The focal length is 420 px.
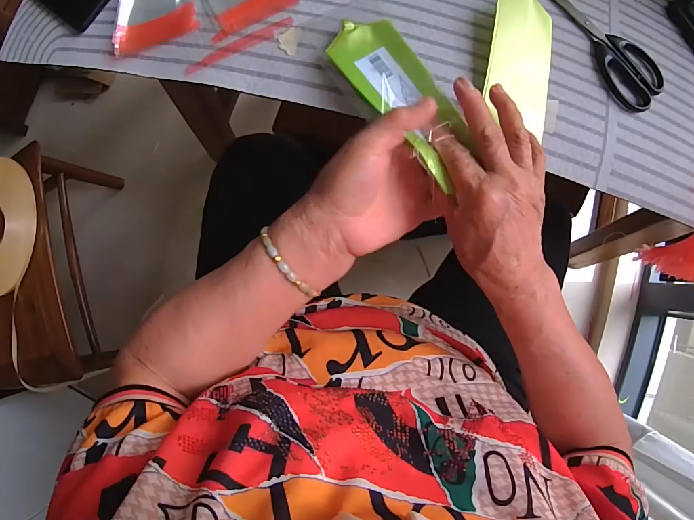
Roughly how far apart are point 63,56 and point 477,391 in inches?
21.66

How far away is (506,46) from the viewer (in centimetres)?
31.4

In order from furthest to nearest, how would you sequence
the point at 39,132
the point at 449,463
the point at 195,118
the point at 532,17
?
the point at 39,132
the point at 195,118
the point at 532,17
the point at 449,463

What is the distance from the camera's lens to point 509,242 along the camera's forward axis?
0.273 m

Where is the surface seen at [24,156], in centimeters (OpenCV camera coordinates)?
(-70.2, -20.3, 67.4)

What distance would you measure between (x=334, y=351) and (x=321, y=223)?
11.3cm

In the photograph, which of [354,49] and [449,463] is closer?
[449,463]

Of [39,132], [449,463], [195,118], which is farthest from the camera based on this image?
[39,132]

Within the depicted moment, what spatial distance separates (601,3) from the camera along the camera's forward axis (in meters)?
0.334

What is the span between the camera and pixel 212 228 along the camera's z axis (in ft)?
1.723

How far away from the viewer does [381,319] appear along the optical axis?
388mm

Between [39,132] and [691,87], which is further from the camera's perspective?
[39,132]

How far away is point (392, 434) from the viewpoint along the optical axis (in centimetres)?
25.4

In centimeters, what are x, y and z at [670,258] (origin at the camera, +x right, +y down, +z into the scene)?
(38.6, 0.6, 38.9)

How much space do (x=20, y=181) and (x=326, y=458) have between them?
0.838 metres

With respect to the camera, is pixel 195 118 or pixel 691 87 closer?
pixel 691 87

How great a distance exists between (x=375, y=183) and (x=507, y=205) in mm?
91

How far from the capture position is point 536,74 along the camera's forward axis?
322 millimetres

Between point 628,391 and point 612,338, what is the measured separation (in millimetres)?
186

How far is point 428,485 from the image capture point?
21.8 centimetres

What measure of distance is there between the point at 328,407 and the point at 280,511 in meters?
0.085

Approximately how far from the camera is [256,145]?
0.551 meters

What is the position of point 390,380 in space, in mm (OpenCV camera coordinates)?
(33, 95, 316)
